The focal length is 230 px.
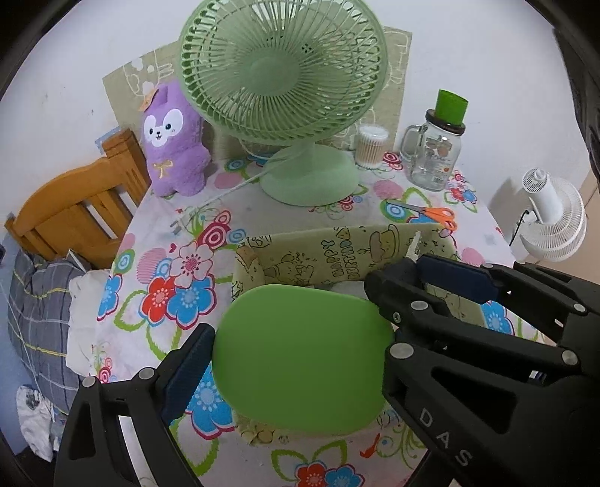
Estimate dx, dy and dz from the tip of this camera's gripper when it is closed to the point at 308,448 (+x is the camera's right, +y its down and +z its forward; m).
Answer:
(0.006, 0.149, 0.042)

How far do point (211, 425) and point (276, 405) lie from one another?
164mm

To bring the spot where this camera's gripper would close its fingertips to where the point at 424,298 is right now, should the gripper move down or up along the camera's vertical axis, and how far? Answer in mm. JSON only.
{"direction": "up", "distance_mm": 20}

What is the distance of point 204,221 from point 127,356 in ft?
0.779

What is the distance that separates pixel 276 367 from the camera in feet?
0.324

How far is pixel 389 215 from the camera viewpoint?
33.6cm

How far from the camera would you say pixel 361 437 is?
176 millimetres

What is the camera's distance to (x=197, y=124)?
309 mm

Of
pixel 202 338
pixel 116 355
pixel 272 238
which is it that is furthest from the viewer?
pixel 116 355

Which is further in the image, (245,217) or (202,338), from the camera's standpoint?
(245,217)

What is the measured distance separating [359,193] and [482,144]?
0.433 meters

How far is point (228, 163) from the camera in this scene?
1.412 ft

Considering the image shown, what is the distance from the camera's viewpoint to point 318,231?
0.192 meters

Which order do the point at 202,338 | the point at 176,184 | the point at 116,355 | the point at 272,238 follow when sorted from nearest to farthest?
1. the point at 202,338
2. the point at 272,238
3. the point at 116,355
4. the point at 176,184

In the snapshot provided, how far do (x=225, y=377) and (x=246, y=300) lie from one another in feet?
0.134

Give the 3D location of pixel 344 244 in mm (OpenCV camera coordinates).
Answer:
(36, -16, 201)

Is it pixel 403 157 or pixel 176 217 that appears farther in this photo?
pixel 403 157

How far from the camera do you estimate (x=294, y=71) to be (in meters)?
0.149

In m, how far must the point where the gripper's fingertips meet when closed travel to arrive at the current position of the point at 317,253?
0.087

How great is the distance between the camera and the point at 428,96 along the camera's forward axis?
331 mm

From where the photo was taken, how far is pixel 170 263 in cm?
29.9

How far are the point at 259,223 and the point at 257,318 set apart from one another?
244 mm

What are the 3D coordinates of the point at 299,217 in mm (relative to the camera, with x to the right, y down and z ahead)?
(-5, -65, 336)

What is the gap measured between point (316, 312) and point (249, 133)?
0.225 m

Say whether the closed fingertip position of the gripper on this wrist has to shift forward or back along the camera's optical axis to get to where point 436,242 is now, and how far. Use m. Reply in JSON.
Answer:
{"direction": "forward", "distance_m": 0.069}

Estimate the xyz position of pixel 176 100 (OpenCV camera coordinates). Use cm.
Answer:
(-21.3, -27.2, 27.4)
